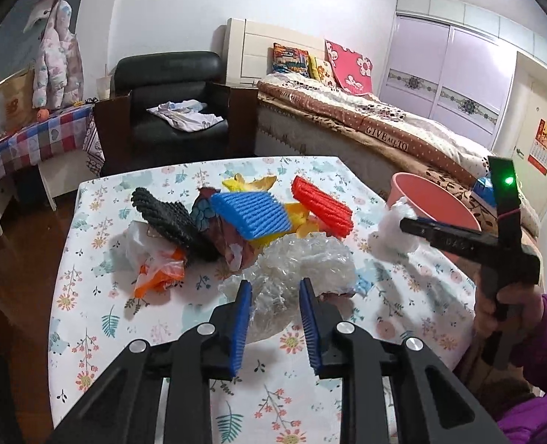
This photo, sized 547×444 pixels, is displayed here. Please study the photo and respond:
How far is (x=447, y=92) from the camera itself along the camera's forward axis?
6.113 ft

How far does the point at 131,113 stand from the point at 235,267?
131.3 centimetres

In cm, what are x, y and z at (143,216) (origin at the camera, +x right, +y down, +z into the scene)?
(-12.1, -0.6, 18.9)

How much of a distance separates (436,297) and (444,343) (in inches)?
2.65

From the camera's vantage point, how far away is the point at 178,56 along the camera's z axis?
48.73 inches

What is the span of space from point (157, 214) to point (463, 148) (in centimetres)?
96.4

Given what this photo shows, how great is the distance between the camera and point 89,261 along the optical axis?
0.194 metres

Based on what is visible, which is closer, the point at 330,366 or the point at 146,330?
the point at 330,366

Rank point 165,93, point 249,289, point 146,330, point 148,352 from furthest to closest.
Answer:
point 165,93, point 146,330, point 249,289, point 148,352

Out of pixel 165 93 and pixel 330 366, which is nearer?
pixel 330 366

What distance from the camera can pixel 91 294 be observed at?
6.51 inches

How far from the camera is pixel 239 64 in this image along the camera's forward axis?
1508mm

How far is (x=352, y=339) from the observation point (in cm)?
6.9

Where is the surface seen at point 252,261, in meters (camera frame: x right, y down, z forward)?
(-0.022, 0.041, 0.234)

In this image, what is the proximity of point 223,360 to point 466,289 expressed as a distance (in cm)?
34.1

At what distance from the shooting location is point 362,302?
21.2cm

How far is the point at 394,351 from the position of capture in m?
0.066

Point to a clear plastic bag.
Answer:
(297,263)
